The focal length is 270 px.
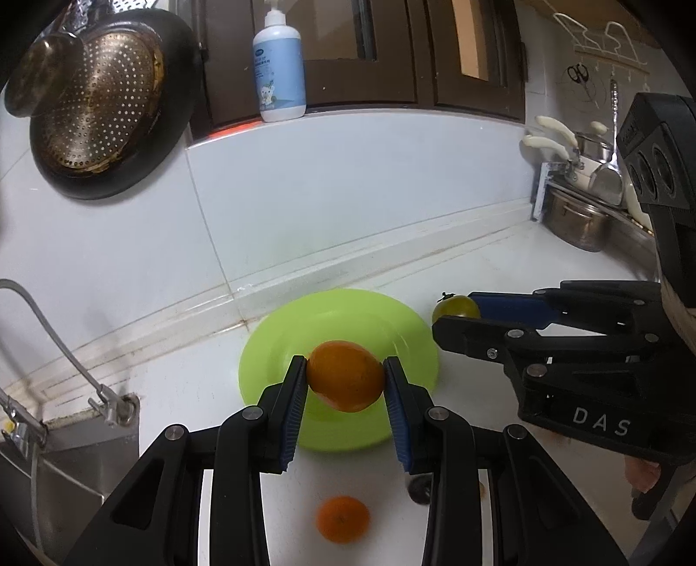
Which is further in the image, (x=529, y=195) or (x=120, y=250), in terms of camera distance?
(x=529, y=195)

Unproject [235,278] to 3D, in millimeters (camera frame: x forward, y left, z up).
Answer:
(335, 146, 22)

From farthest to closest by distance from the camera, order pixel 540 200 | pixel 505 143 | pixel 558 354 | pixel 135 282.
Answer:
pixel 540 200, pixel 505 143, pixel 135 282, pixel 558 354

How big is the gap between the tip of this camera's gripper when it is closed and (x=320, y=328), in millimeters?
200

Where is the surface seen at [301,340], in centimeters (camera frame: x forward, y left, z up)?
(31.6, 5.3, -5.4)

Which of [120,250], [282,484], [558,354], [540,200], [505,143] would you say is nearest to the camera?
[558,354]

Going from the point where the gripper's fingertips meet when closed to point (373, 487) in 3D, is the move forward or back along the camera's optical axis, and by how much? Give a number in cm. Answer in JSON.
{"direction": "forward", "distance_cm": 5.2}

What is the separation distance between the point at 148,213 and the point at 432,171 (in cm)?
40.3

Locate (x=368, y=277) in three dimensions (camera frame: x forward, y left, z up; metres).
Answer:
(0.414, -0.037, 0.029)

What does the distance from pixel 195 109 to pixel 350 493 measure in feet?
1.482

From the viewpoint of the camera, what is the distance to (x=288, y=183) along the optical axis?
29.7 cm

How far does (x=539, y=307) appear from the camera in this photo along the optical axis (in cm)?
10.8

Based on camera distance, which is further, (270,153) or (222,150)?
(270,153)

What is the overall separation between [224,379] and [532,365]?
1.009ft

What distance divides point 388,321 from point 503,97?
1.945 feet

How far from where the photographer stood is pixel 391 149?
32.8cm

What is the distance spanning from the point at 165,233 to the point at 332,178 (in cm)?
21.9

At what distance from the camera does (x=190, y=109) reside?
0.627ft

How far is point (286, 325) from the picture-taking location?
327 mm

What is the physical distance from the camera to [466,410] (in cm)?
22.8

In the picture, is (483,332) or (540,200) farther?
(540,200)

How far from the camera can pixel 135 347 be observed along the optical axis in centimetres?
29.2

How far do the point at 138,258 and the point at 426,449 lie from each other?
0.347 m

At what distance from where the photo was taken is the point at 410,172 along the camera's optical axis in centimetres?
36.1

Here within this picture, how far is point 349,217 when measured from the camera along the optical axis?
0.362 m

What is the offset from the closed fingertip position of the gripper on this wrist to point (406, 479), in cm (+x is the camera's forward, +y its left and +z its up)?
(5.4, -5.3, -12.1)

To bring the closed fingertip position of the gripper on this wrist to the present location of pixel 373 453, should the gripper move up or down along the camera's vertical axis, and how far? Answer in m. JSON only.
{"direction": "down", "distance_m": 0.106}
